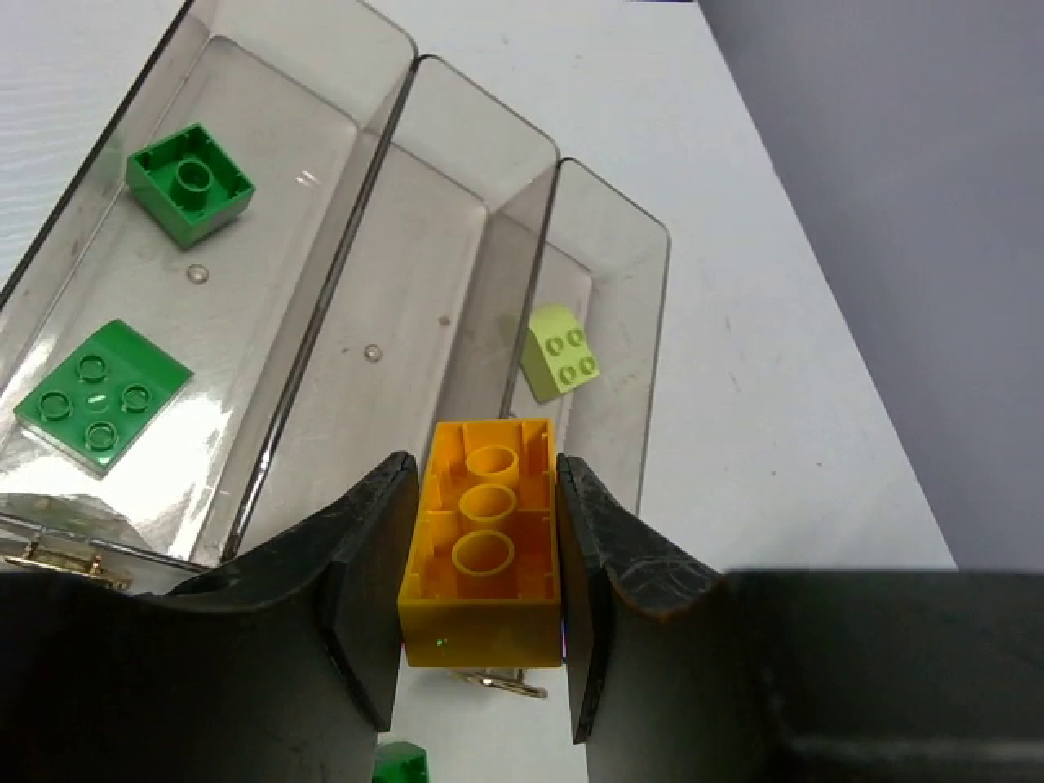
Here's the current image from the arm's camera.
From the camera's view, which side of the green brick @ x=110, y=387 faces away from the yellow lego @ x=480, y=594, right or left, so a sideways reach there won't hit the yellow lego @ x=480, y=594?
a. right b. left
b

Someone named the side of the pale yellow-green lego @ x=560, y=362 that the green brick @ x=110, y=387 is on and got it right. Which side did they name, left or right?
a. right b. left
b

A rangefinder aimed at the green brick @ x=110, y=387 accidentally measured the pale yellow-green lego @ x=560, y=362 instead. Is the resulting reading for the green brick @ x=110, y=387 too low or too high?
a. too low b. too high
b

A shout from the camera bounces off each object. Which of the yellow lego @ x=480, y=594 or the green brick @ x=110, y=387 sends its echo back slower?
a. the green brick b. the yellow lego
a

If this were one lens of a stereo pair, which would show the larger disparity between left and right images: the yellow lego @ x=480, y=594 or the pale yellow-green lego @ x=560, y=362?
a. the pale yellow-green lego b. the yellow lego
b

